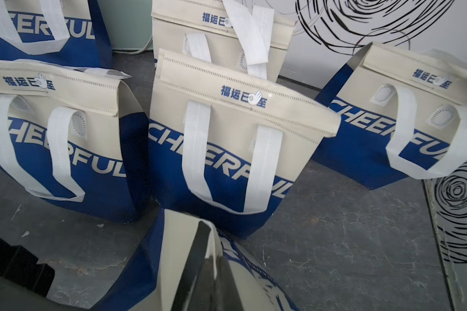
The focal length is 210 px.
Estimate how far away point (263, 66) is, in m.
0.278
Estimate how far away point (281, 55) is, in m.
0.297
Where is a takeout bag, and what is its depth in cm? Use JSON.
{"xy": [68, 120], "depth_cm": 20.7}
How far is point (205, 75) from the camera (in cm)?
21.7
